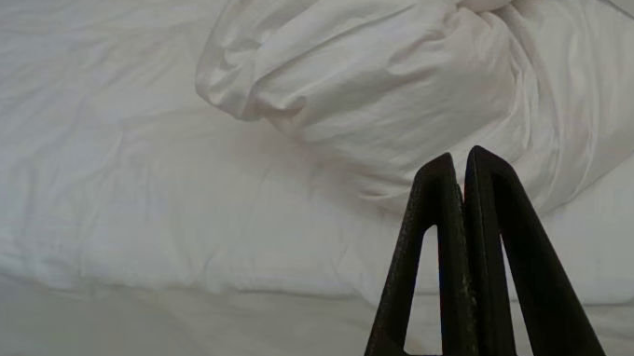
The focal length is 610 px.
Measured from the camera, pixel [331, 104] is 36.8 cm away.
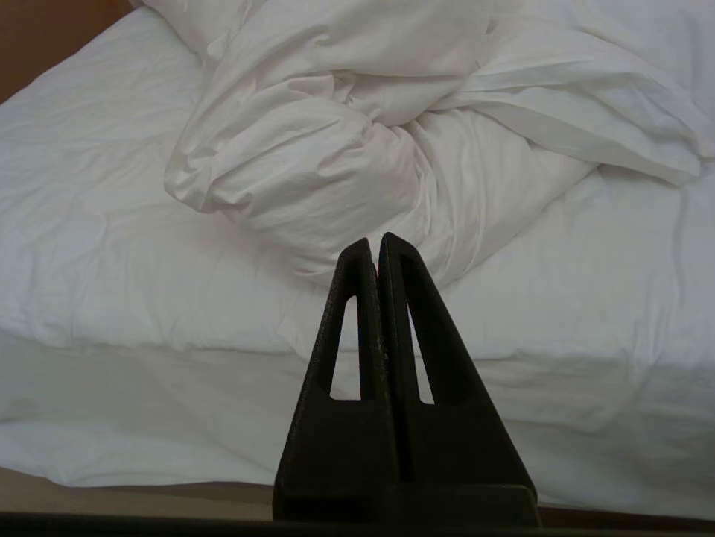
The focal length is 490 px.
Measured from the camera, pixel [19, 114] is 75.1 cm away.
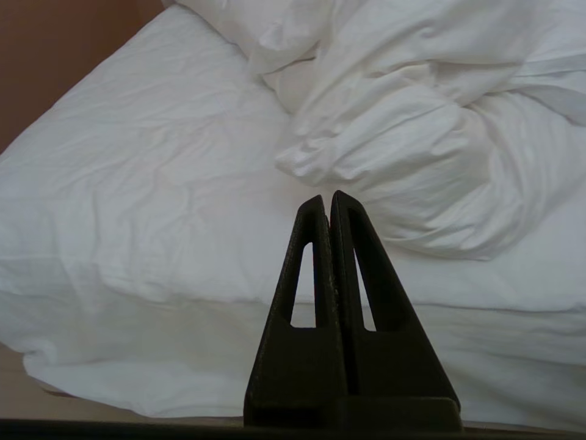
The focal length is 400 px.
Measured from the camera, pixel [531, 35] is 44.0 cm away.
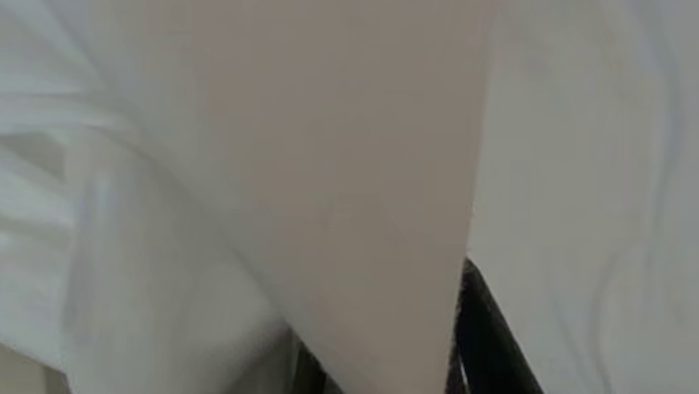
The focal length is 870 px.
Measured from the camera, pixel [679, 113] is 28.9 cm away.
